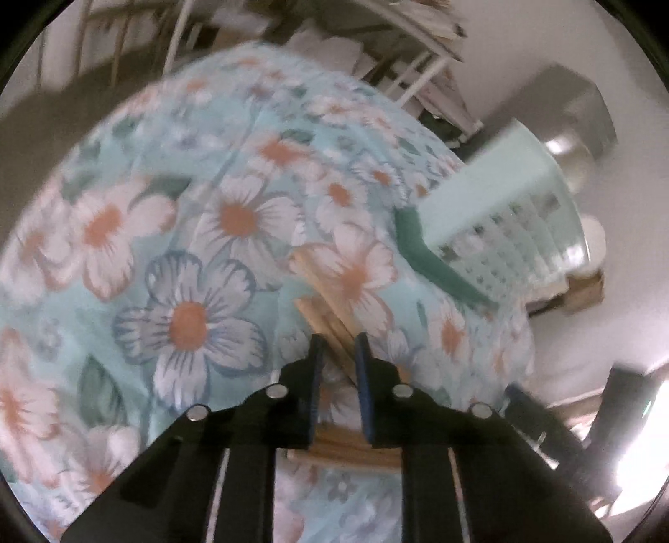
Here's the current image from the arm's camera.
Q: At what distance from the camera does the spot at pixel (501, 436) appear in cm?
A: 5.3 centimeters
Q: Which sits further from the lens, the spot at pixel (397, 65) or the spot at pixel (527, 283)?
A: the spot at pixel (397, 65)
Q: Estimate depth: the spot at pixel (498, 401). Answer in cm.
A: 20.5 centimeters
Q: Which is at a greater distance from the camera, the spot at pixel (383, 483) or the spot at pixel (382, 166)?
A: the spot at pixel (382, 166)
